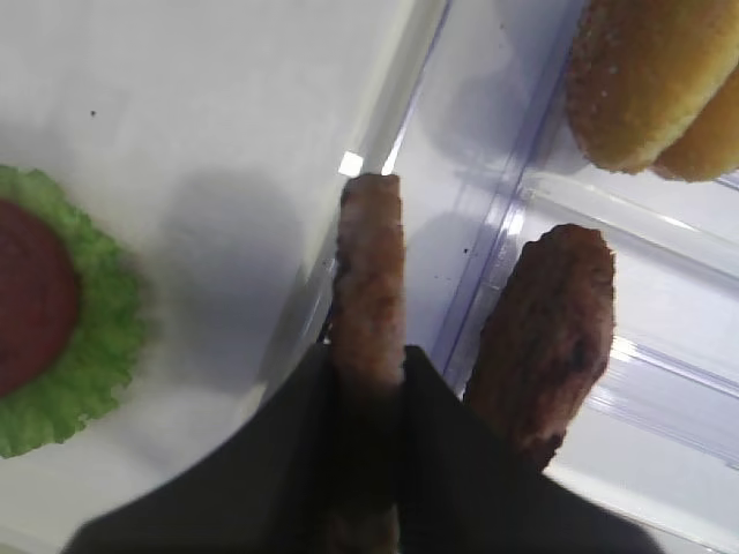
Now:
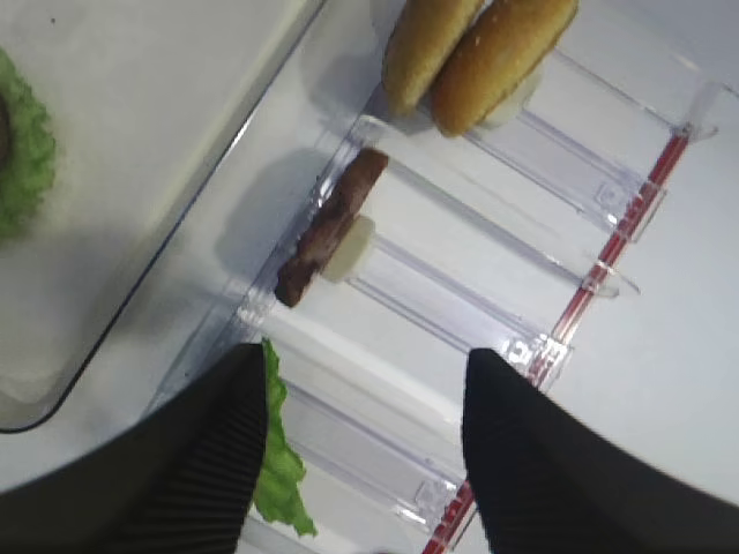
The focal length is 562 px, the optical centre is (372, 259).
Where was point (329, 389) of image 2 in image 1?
hidden
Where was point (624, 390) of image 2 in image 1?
out of view
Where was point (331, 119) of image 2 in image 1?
[470, 168]
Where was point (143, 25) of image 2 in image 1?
[209, 97]
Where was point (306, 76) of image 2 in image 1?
[428, 118]
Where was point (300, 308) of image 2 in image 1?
hidden
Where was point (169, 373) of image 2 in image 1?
hidden
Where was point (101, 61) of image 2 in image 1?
[165, 155]
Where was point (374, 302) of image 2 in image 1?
hidden
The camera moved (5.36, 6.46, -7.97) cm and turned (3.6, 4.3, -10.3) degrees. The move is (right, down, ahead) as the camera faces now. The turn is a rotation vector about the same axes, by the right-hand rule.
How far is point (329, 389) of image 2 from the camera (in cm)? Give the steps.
Same point in image 1: hidden, so can't triangulate
Estimated depth ~ 33.1 cm
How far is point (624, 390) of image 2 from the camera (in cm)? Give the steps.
Same point in image 1: out of view, so can't triangulate
Estimated depth ~ 34.6 cm
